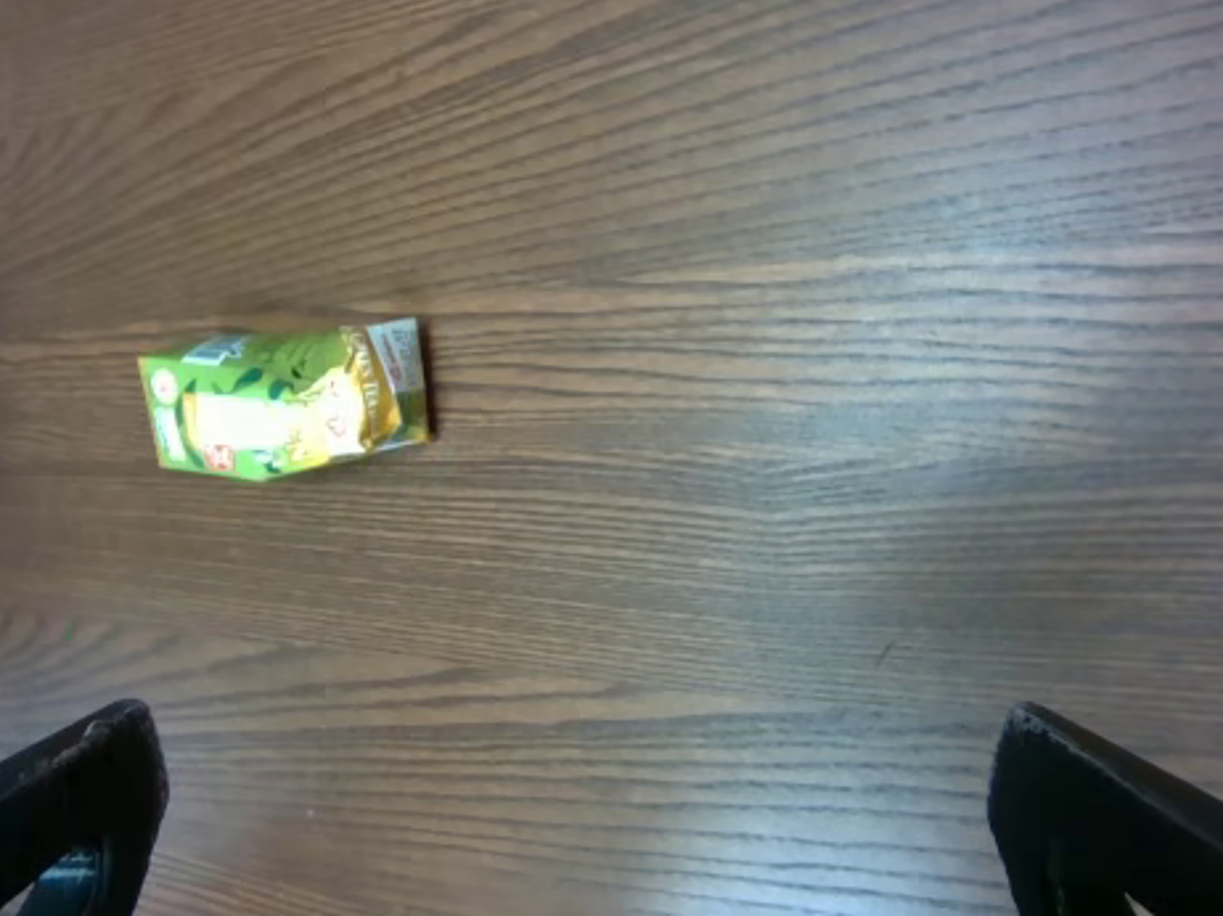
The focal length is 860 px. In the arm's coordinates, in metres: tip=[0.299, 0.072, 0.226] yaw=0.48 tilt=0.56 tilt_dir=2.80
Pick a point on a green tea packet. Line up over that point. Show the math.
Green tea packet: at (276, 403)
Going straight down, the gripper lands at: (832, 516)
Error right in the image ≈ -0.218 m
Error up in the image ≈ 0.040 m
Image right, in the arm's axes = (cos(yaw), sin(yaw)) = (cos(0.48), sin(0.48)) = (0.887, 0.462)
Image up, in the arm's axes = (-sin(yaw), cos(yaw)) = (-0.462, 0.887)
Move = error right × image right + error up × image up = -0.218 × (0.887, 0.462) + 0.040 × (-0.462, 0.887) = (-0.212, -0.065) m
Target = tip + move = (0.299, 0.072) + (-0.212, -0.065) = (0.087, 0.007) m
Distance to move = √((-0.212)² + (-0.065)²) = 0.222 m
Already lined up (within 0.02 m)? 0.222 ≥ 0.02, so no
